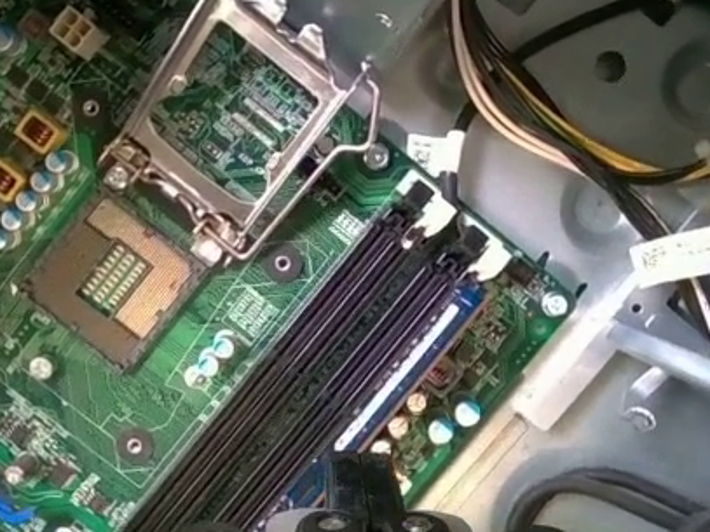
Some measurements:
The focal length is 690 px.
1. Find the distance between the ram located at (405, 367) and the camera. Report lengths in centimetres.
19.6 cm
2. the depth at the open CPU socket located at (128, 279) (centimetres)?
21.0 cm
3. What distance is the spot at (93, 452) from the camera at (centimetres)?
21.5 cm
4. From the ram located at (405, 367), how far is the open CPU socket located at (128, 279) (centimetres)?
8.9 cm
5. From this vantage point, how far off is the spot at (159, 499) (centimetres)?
21.3 cm
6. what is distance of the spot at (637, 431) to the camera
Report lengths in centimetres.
24.2 cm
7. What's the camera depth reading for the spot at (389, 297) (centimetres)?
21.3 cm
